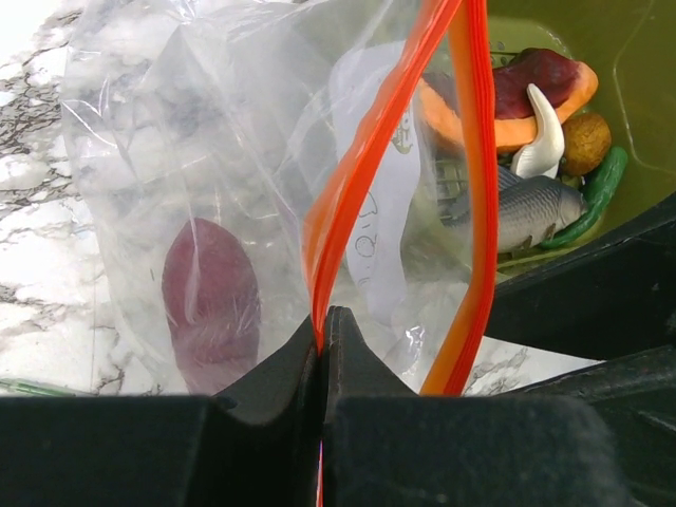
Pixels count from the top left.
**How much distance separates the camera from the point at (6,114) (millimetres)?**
It's roughly 291 millimetres from the lens.

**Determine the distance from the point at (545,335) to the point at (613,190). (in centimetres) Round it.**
About 37 centimetres apart.

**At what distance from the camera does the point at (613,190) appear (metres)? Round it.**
I'd say 0.45 metres.

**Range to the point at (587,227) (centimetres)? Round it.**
Estimated at 44 centimetres.

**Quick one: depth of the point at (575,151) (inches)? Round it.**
Around 17 inches.

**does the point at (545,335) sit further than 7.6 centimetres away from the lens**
yep

